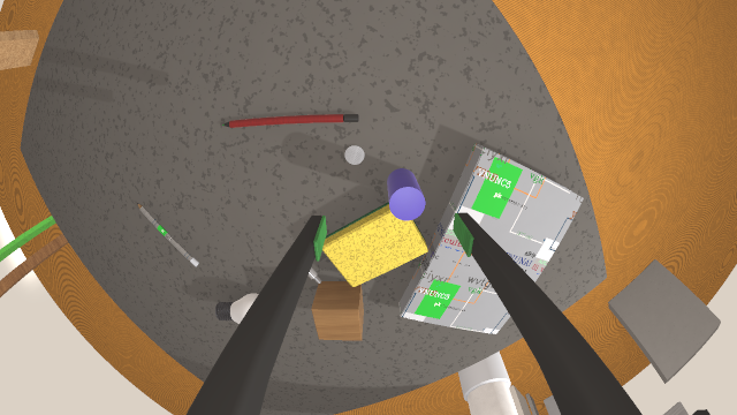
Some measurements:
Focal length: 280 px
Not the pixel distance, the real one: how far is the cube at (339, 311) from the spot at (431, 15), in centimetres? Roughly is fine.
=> 30 centimetres
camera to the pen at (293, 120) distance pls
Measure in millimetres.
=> 239 millimetres
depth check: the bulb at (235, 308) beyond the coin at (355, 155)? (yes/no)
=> Yes
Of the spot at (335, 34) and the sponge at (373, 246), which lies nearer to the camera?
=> The spot at (335, 34)
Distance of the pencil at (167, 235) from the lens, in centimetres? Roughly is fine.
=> 30 centimetres
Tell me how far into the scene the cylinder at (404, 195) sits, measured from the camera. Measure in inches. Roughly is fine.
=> 8 inches
